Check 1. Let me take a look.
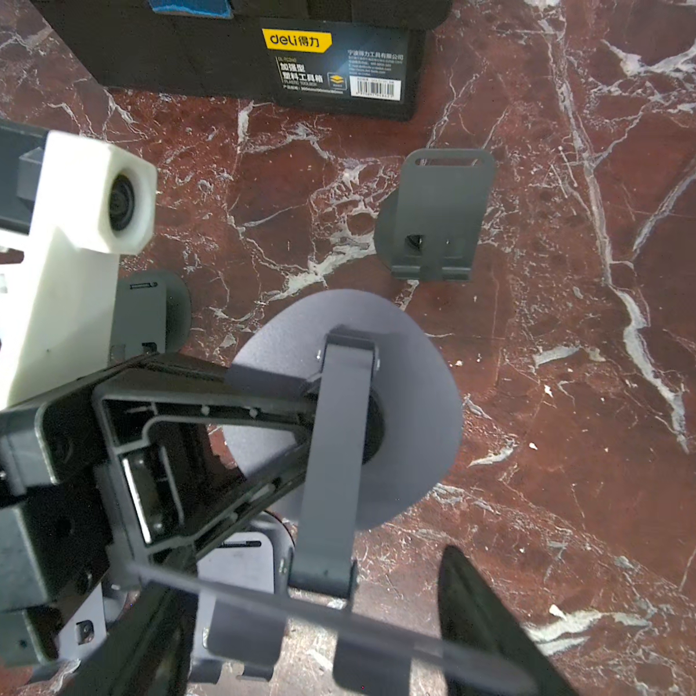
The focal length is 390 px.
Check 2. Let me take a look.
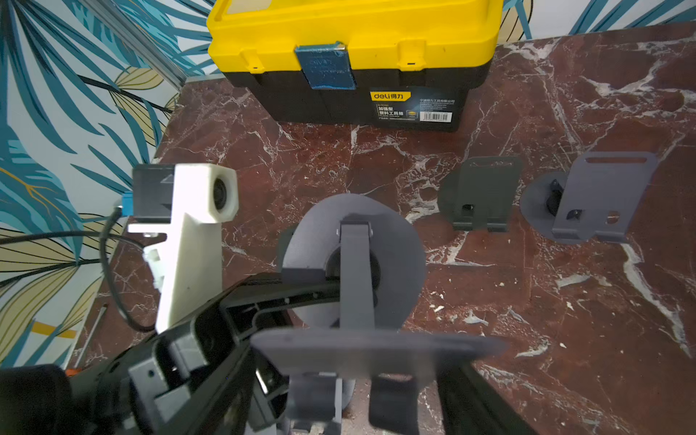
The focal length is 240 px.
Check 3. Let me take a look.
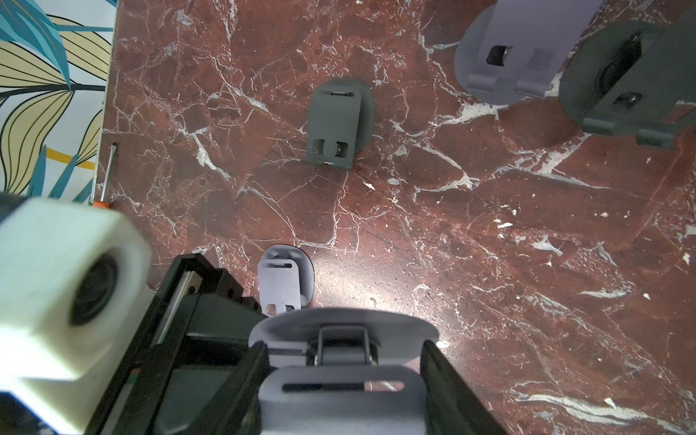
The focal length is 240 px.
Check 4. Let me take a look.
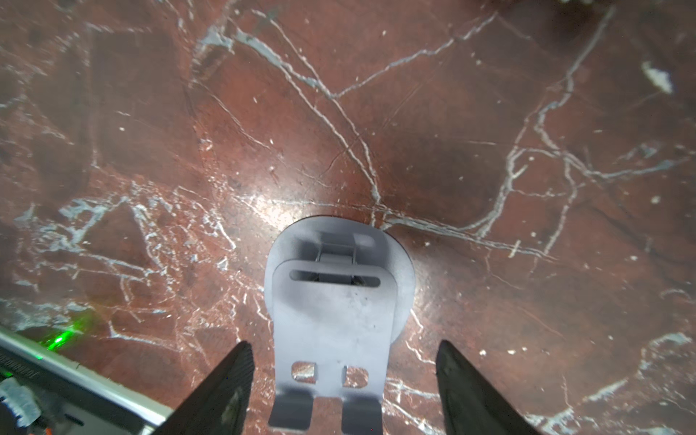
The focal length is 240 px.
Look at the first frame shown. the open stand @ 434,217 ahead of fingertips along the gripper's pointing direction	9 inches
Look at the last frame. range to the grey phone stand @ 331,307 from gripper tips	1 inch
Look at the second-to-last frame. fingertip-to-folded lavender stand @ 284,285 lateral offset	left by 3 inches
